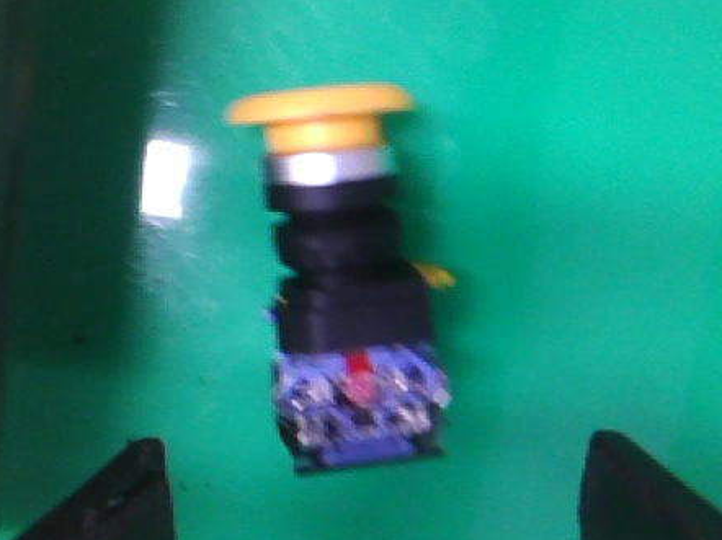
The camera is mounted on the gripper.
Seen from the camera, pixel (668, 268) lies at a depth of 21.2cm.
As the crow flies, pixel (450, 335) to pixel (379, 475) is 4.0cm.
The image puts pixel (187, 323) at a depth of 19.3cm.
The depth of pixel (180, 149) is 18.9cm.
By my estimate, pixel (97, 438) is 19.2cm from the camera.
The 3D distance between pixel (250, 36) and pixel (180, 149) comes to 3.1cm.
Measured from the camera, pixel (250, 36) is 19.0cm away.
